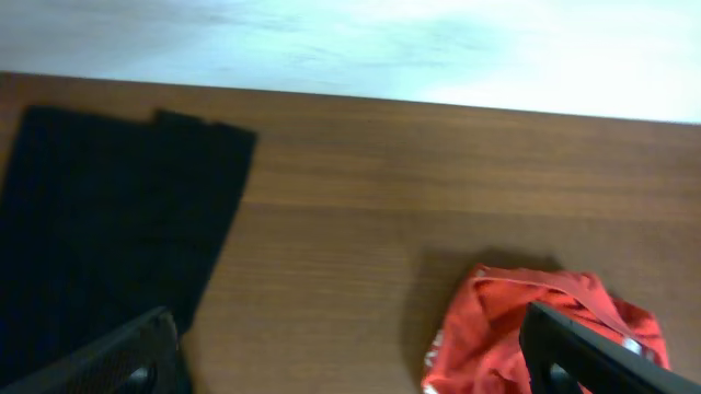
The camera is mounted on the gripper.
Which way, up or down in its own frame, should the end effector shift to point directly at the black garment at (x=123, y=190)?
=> down
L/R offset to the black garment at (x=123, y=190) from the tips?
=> 258 mm to the left
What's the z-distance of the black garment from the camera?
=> 399 mm
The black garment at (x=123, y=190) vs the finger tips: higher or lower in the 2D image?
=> higher
